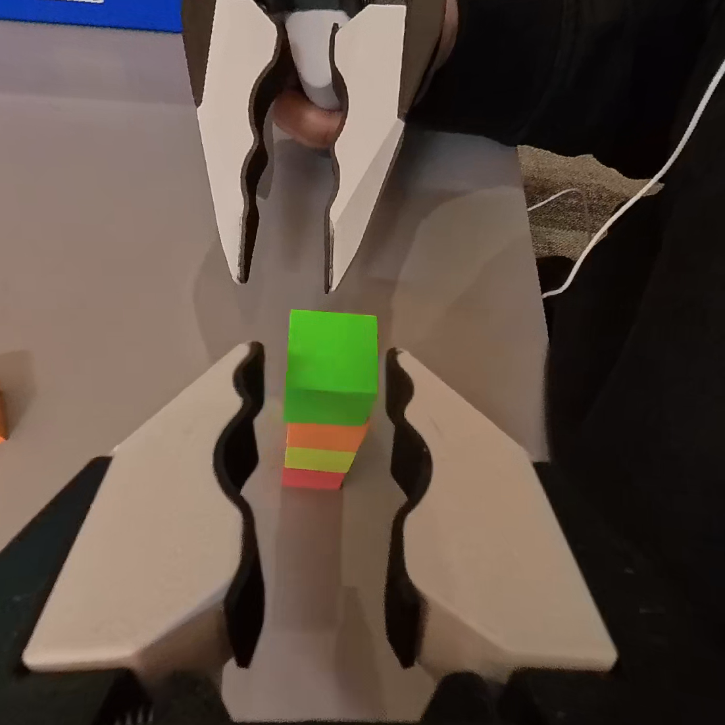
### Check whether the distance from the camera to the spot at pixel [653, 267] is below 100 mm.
no

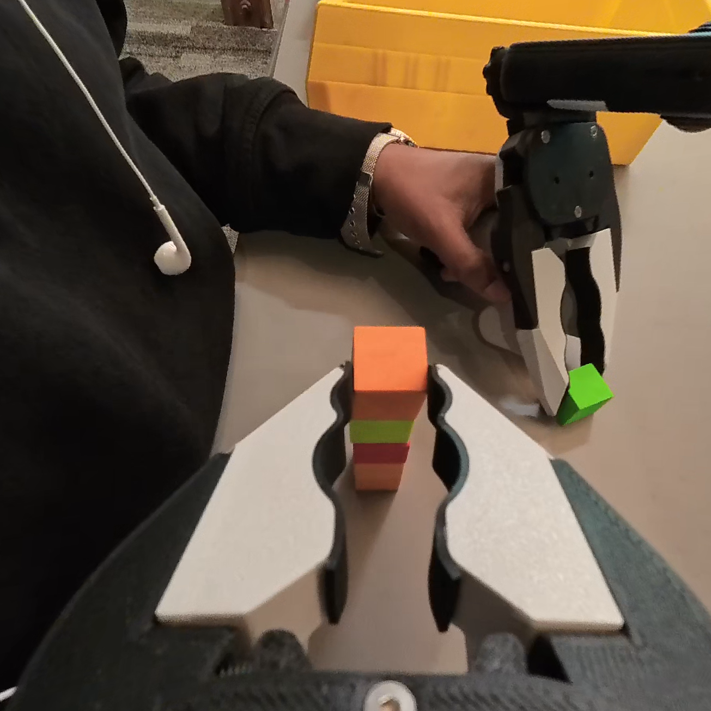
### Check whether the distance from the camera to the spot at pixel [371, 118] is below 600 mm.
yes

